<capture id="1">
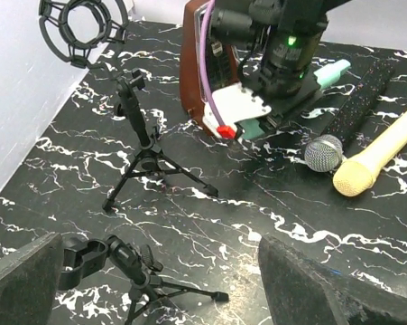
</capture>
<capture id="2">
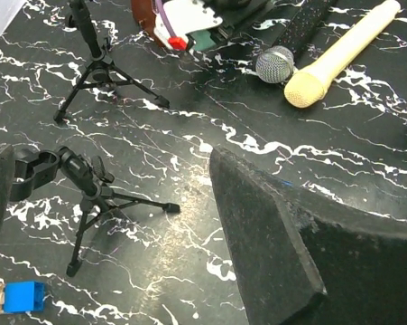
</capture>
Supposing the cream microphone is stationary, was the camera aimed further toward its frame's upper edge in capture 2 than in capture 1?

No.

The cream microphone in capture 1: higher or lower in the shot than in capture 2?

Lower.

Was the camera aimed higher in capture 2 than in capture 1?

No.

